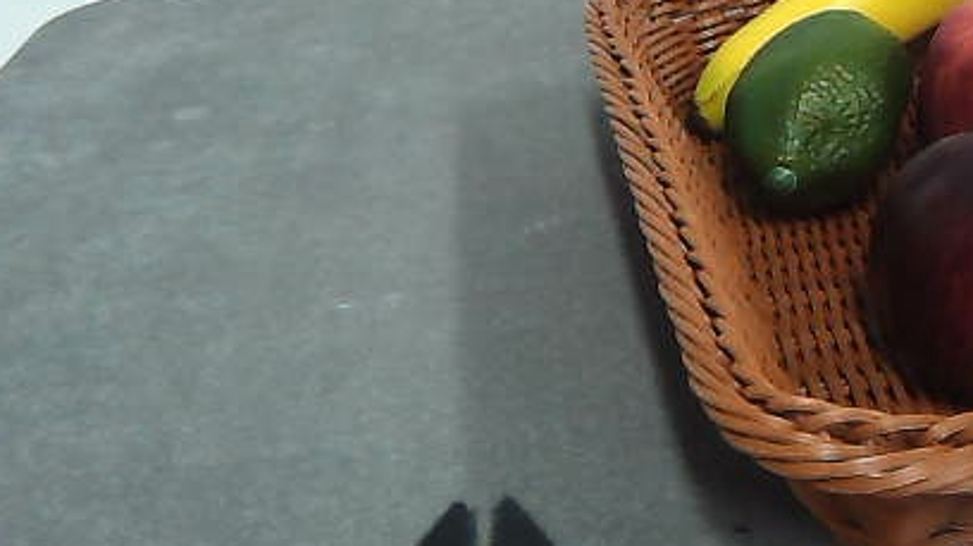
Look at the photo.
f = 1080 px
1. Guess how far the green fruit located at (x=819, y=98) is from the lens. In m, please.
0.34
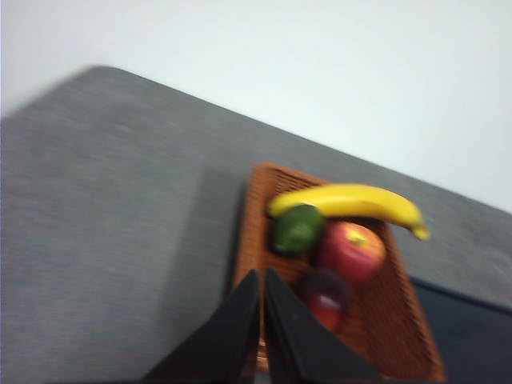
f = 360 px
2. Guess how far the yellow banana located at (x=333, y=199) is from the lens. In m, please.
0.47
